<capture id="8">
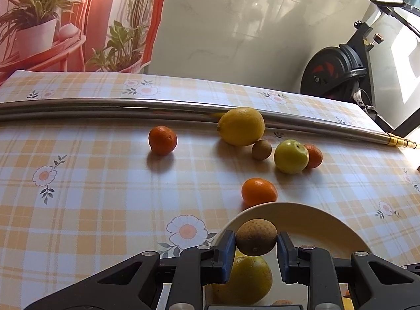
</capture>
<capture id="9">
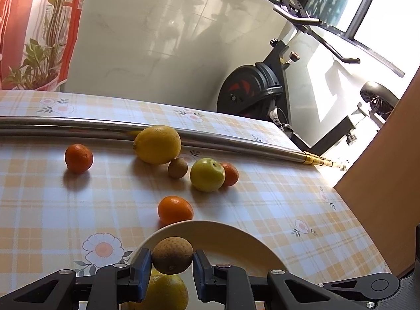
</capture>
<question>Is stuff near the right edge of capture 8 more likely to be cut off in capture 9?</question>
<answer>no</answer>
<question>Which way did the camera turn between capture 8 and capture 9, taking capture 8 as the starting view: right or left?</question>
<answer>right</answer>
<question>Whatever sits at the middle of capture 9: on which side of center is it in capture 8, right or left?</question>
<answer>right</answer>
